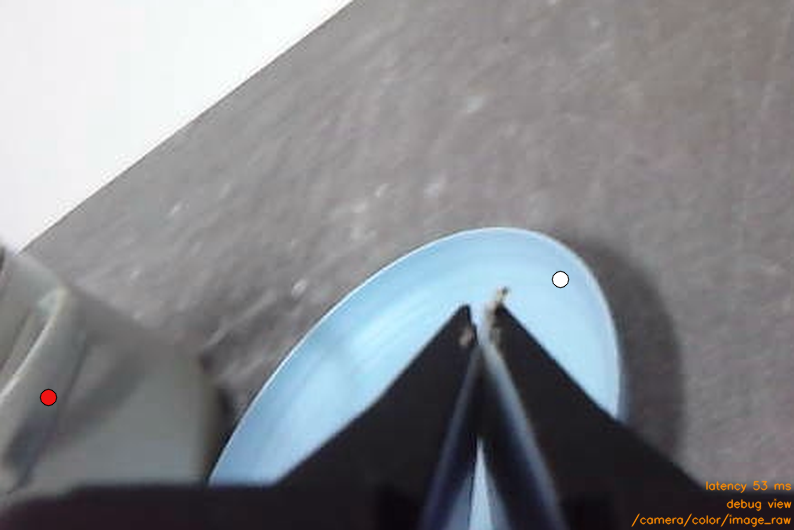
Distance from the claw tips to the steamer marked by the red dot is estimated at 219 millimeters.
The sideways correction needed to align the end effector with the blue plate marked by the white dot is 29 millimeters to the right.
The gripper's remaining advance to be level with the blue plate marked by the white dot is 154 millimeters.
